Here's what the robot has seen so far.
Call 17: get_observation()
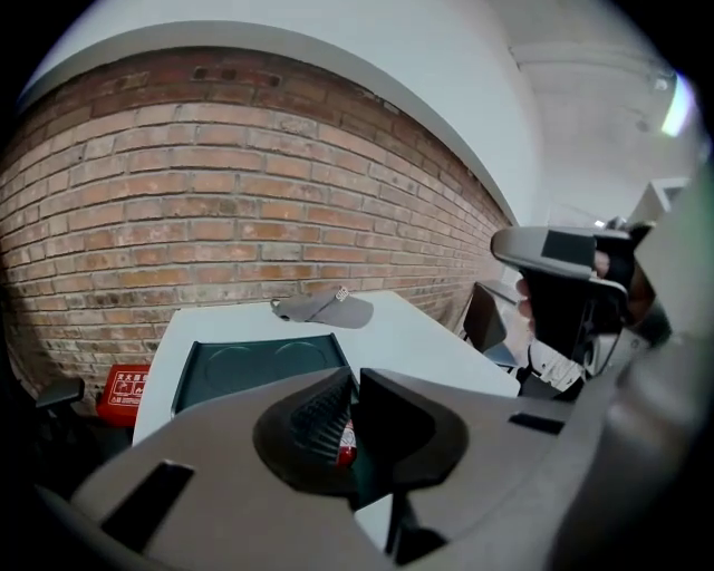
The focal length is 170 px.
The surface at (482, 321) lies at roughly 95.5 cm from the camera.
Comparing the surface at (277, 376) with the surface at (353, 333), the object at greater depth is the surface at (353, 333).
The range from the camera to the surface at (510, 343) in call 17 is 121.3 cm.
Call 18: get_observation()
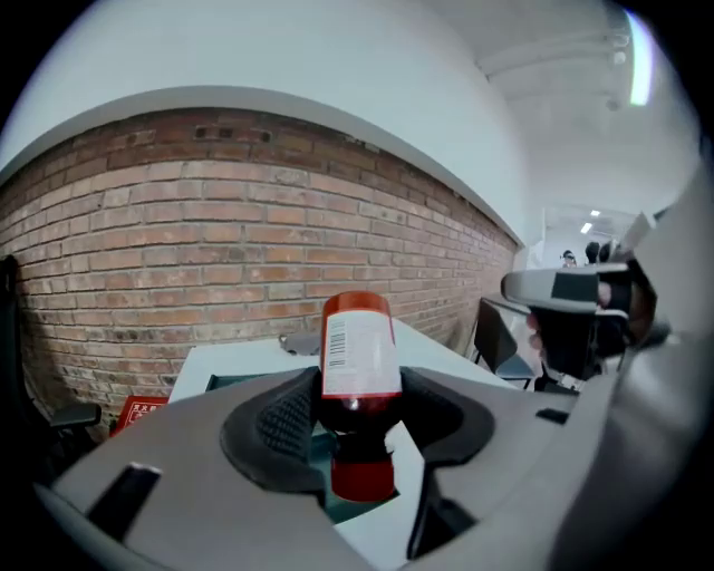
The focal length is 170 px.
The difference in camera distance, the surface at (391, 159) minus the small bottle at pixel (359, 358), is 49.0 cm.
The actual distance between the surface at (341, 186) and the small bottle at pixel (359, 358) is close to 57.5 cm.
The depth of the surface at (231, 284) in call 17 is 41.3 cm.
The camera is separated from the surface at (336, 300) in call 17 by 45.2 cm.
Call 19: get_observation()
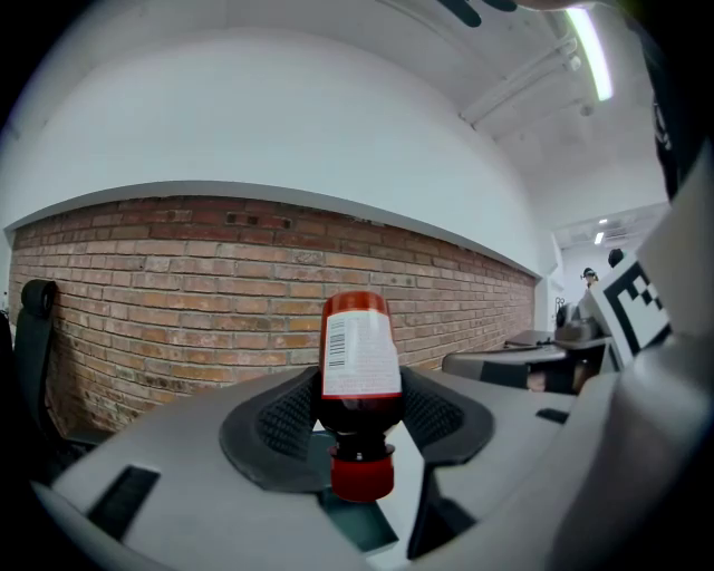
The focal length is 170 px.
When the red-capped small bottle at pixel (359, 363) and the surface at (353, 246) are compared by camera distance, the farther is the surface at (353, 246).
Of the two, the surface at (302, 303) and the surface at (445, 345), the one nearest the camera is the surface at (302, 303).
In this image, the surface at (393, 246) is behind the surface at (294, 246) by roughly 17.3 cm.
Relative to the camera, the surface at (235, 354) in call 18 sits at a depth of 41.2 cm.
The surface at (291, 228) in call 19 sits 56.2 cm from the camera.
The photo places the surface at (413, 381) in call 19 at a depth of 8.9 cm.
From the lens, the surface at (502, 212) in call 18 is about 98.6 cm away.
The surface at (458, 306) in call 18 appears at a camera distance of 115.9 cm.
